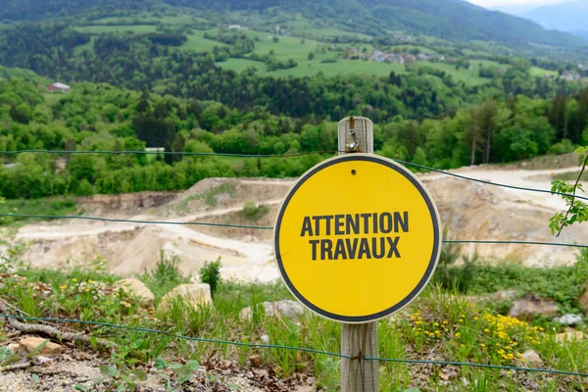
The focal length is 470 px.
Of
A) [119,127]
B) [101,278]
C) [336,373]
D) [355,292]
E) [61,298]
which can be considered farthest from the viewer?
[119,127]

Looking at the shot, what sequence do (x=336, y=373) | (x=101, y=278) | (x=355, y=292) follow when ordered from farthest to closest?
(x=101, y=278) → (x=336, y=373) → (x=355, y=292)

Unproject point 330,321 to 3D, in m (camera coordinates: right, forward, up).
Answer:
(0.30, 3.82, -1.02)

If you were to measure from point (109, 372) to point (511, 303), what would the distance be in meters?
9.54

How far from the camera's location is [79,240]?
1124 inches

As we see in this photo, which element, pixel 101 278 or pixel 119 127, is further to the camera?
pixel 119 127

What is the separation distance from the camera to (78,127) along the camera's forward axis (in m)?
66.6

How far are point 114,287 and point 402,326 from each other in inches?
114

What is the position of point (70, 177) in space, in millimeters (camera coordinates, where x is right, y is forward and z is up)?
(-22617, 47406, 1831)

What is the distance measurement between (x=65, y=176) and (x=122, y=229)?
21.4 m

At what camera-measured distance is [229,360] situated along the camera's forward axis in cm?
344

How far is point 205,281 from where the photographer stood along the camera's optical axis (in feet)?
33.2

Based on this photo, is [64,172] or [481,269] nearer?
[481,269]

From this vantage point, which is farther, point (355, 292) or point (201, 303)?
point (201, 303)

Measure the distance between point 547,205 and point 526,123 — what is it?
16378mm

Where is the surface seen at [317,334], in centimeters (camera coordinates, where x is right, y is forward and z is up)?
(18, 360, -106)

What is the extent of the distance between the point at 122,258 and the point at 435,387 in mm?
25297

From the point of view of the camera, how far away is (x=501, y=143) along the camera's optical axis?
127 feet

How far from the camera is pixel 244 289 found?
9617mm

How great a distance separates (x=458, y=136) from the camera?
135ft

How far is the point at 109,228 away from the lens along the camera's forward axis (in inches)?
1246

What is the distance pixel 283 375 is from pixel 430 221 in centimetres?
184

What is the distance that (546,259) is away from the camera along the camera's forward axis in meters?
16.8
